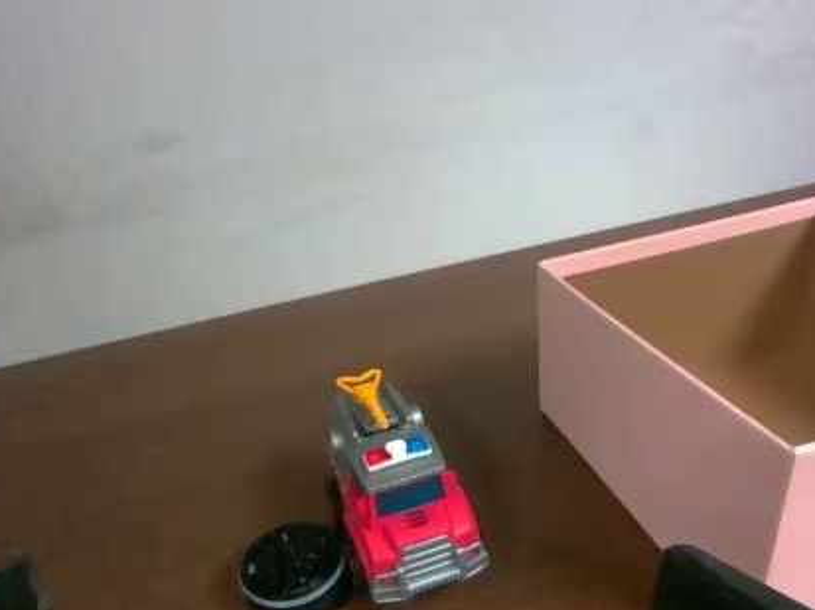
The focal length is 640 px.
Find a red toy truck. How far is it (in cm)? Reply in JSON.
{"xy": [403, 510], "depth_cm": 28.8}
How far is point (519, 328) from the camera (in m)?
0.513
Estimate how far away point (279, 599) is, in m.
0.293
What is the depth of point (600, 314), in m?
0.309
